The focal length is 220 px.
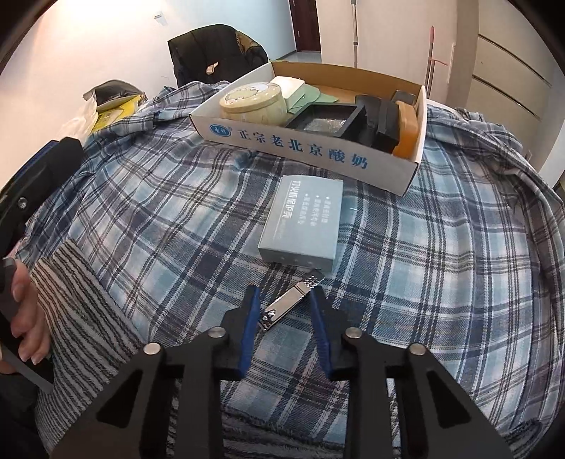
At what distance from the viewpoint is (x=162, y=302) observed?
13.9cm

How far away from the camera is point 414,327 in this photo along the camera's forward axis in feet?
0.356

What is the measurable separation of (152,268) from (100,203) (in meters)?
0.177

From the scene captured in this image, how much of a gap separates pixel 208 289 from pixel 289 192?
3.44 inches

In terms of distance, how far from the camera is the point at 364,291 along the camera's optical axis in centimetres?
12.7

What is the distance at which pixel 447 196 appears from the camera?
0.505 ft

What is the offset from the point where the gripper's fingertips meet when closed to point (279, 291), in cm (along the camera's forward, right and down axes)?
(0.5, -0.2, -0.1)

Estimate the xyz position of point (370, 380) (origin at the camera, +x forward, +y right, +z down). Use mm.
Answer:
(52, 27, 44)

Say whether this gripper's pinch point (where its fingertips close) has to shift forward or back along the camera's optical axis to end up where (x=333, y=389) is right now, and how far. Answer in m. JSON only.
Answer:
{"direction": "back", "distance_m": 0.031}

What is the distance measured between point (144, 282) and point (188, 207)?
7.7 centimetres

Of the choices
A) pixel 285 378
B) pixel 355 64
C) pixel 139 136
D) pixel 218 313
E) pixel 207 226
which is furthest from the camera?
pixel 355 64

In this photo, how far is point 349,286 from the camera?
13.0 centimetres

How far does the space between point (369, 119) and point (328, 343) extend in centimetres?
21.8

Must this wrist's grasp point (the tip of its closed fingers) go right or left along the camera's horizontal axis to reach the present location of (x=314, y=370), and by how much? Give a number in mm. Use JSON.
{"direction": "right", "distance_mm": 18}

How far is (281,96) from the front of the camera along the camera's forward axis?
0.196 meters

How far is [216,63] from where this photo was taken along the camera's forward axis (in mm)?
1013

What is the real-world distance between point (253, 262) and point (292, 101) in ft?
0.699

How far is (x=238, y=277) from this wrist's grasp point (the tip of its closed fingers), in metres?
0.034

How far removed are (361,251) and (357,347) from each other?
8.4 cm

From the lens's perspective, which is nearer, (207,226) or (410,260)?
(410,260)

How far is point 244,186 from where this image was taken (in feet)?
0.599

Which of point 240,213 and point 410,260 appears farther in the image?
point 240,213

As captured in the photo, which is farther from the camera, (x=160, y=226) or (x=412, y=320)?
(x=160, y=226)

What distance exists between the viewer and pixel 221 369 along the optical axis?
6.1 centimetres

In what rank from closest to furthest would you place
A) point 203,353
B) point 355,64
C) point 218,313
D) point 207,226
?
point 203,353
point 218,313
point 207,226
point 355,64

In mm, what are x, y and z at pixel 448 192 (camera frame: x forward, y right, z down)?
(156, 156, -40)

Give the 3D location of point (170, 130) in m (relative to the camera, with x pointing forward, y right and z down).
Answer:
(0.281, -0.176, -0.166)
